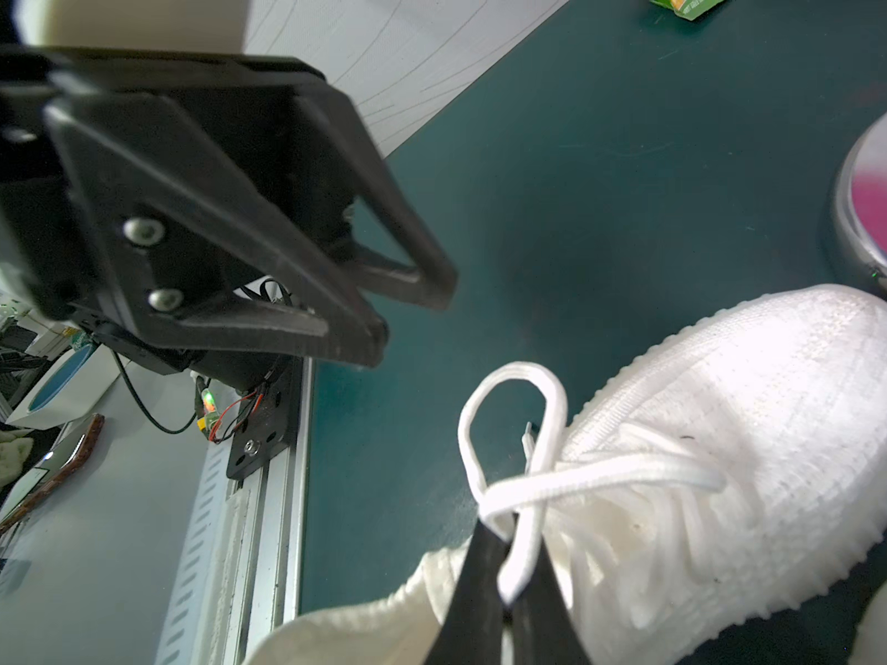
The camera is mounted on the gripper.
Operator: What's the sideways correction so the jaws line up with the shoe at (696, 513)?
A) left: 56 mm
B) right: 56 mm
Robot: B)
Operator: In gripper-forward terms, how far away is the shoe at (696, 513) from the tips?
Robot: 9 mm
